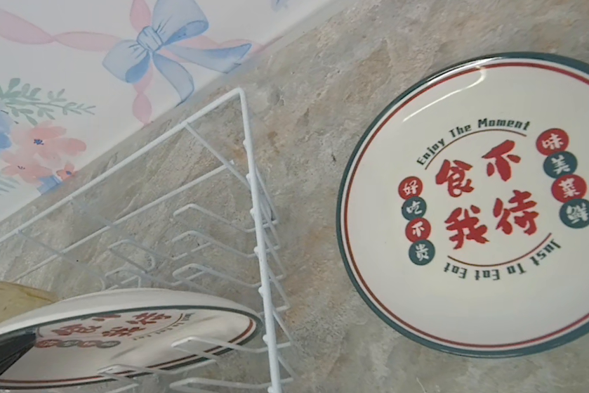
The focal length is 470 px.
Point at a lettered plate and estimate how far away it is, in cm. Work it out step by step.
Location: (506, 211)
Edge pixels: (506, 55), (506, 356)
Size in the image = 356 - 55 = 301 px
Physical size ≈ 19.2 cm
Distance from the camera = focal length · physical size / size in the image = 470 · 19.2 / 301 = 30.0 cm
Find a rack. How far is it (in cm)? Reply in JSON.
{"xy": [173, 221], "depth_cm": 51.7}
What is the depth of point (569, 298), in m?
0.266
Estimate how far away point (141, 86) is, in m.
0.601
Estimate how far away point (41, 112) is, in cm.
62.5
